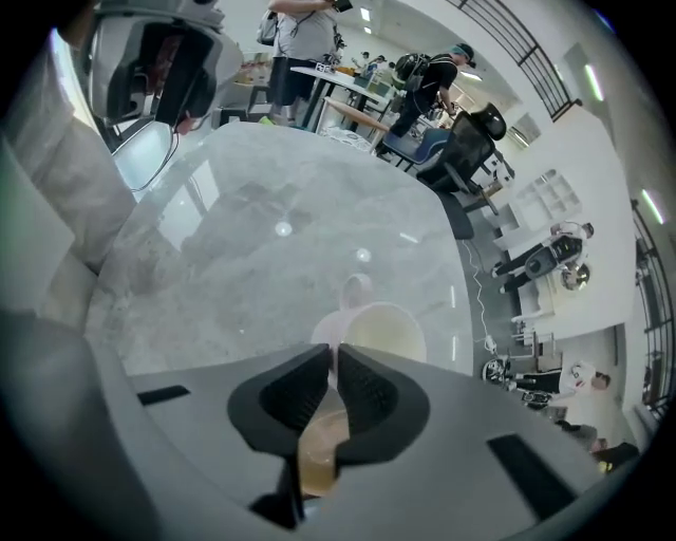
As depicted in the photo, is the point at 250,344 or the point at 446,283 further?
the point at 446,283

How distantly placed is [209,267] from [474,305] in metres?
2.219

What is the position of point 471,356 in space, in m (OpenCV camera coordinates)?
(0.283, 0.188, 0.246)

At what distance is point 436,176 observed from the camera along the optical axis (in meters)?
0.953

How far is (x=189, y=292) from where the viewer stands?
14.9 centimetres

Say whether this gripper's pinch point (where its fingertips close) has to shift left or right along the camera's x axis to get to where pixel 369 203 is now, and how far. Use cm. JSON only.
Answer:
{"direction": "right", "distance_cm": 7.2}

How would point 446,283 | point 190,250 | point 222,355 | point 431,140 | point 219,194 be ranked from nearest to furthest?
point 222,355
point 190,250
point 219,194
point 446,283
point 431,140

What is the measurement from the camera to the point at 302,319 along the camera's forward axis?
18.3 cm

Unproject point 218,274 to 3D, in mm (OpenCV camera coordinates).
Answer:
(-142, 9, 168)

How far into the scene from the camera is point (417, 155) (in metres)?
1.251

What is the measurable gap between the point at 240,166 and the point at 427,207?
1.393ft

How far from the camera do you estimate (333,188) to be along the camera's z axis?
0.276 meters

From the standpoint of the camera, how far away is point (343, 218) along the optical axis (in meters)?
0.257

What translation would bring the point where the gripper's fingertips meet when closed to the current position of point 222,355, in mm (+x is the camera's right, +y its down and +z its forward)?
(-117, 45, 33)

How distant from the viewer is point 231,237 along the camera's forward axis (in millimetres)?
189

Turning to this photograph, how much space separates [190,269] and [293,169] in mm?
235

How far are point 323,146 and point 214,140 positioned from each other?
24.7 cm

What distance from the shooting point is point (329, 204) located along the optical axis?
10.18 inches

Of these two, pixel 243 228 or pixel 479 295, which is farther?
pixel 479 295

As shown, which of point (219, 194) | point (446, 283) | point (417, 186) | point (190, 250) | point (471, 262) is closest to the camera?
point (190, 250)

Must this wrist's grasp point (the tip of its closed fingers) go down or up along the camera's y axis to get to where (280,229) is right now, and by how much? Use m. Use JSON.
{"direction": "up", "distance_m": 0.104}

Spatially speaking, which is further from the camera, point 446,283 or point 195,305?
point 446,283

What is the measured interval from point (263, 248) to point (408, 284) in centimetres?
22.8

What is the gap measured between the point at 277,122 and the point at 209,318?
3.806ft

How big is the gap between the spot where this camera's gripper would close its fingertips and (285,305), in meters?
0.092

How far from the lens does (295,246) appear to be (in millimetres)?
213

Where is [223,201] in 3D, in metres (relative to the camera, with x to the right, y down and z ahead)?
(-0.168, -0.098, 0.201)
